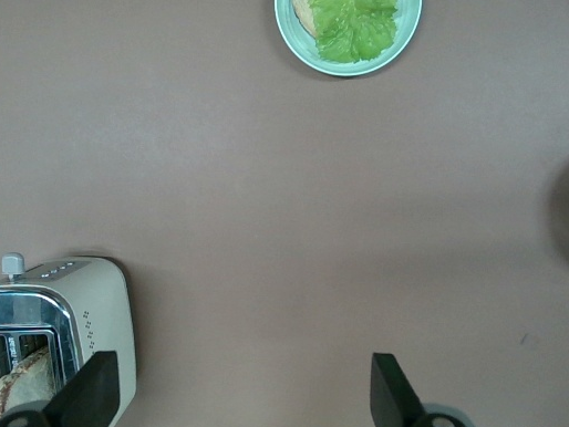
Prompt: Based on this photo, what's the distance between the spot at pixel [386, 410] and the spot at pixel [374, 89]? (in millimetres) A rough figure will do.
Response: about 550 mm

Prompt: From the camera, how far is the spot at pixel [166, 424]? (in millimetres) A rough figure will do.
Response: about 683 mm

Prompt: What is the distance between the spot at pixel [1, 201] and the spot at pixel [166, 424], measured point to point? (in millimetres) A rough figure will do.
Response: about 437 mm

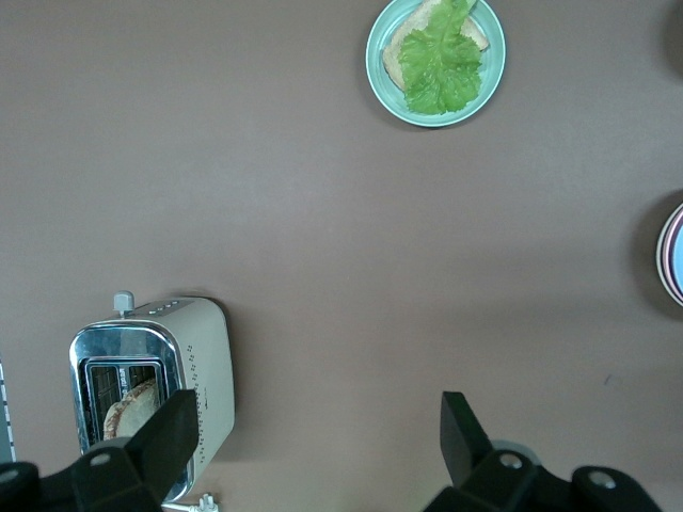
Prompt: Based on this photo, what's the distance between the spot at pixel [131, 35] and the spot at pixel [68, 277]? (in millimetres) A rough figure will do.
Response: about 411 mm

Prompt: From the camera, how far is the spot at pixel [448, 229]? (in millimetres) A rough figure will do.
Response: about 636 mm

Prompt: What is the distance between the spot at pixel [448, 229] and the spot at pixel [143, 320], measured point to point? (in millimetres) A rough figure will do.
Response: about 447 mm

